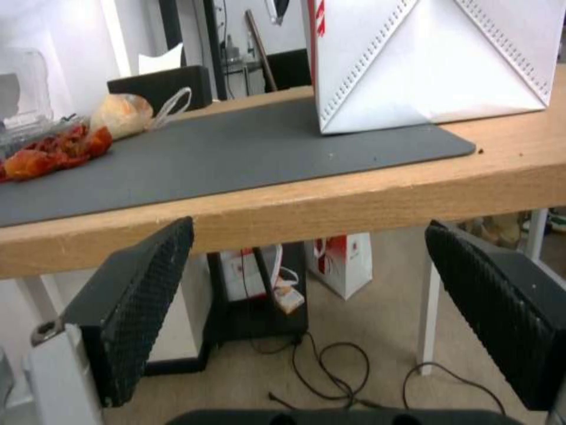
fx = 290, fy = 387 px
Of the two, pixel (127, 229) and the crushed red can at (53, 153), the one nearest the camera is pixel (127, 229).
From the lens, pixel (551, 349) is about 0.067m away.
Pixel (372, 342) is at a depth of 1.121m.
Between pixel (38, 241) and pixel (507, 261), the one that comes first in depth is pixel (507, 261).
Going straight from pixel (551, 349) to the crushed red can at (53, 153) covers 0.465m.
